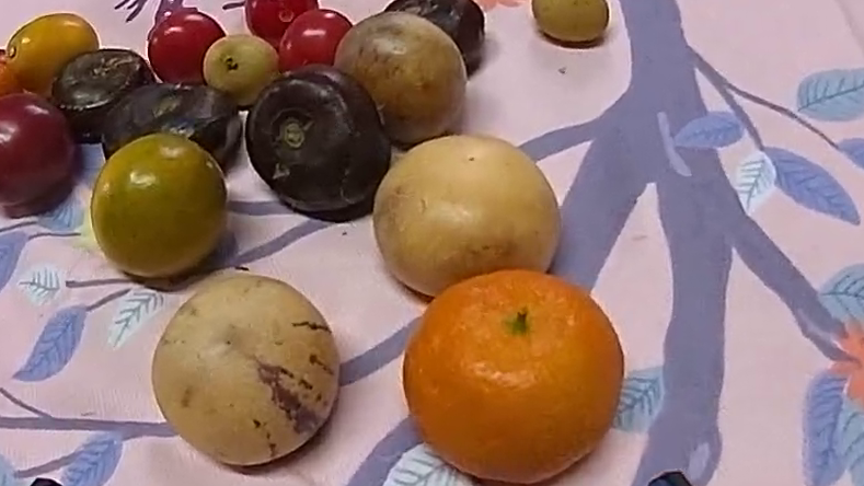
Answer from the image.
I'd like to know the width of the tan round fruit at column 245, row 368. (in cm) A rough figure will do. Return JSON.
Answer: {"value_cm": 4}
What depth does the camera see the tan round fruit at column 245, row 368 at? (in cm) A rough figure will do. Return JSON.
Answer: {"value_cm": 13}
